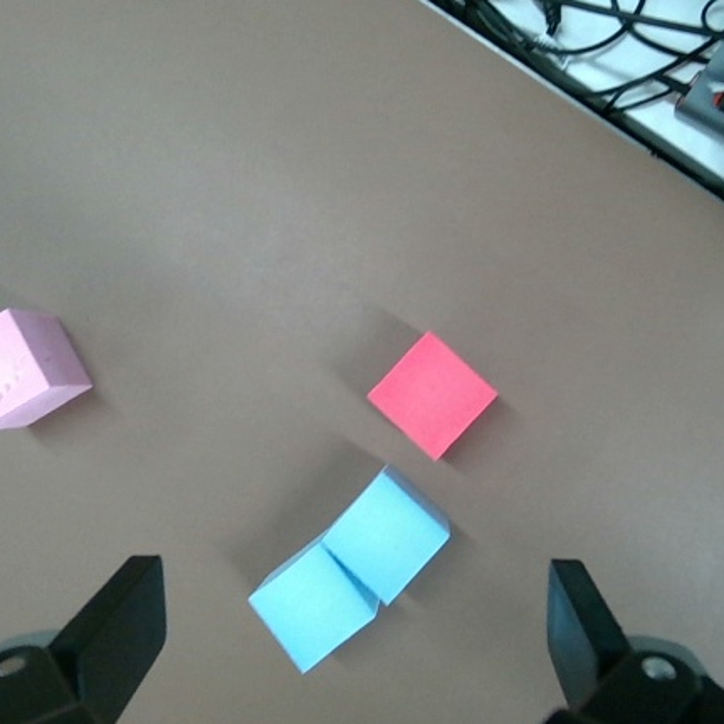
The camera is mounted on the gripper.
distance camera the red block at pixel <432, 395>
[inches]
17 inches
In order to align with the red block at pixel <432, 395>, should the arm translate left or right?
right
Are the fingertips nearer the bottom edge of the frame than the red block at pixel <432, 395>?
yes
